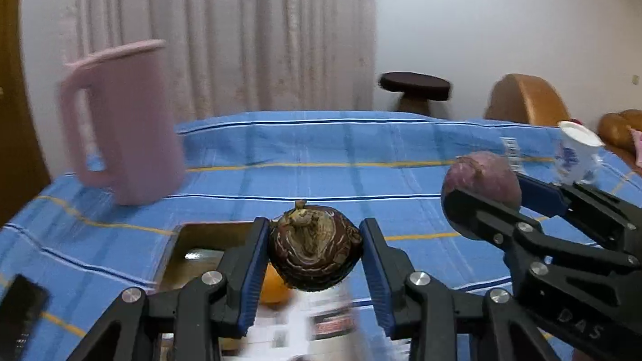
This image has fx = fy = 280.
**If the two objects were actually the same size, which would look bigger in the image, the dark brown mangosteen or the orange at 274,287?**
the dark brown mangosteen

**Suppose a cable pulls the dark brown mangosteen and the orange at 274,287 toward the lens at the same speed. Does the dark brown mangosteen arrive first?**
yes

